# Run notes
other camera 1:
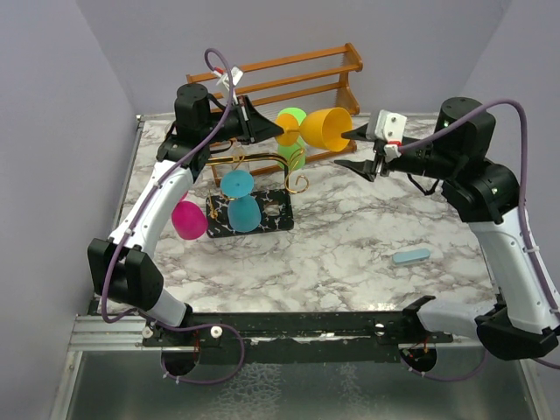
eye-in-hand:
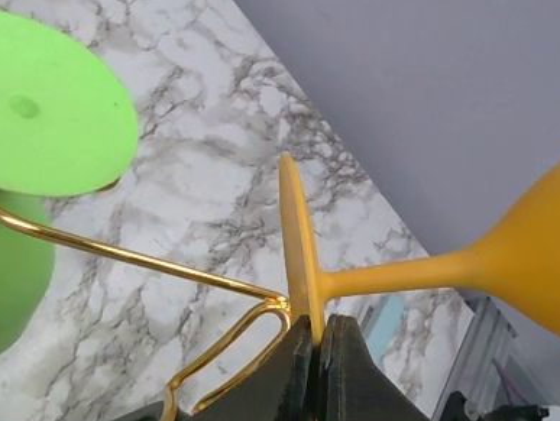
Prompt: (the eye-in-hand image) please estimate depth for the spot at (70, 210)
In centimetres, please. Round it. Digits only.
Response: 52

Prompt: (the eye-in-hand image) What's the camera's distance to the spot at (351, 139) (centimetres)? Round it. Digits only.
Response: 86

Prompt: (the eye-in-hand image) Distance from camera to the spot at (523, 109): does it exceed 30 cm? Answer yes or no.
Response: yes

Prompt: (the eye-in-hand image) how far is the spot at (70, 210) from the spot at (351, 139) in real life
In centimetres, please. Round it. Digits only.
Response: 46

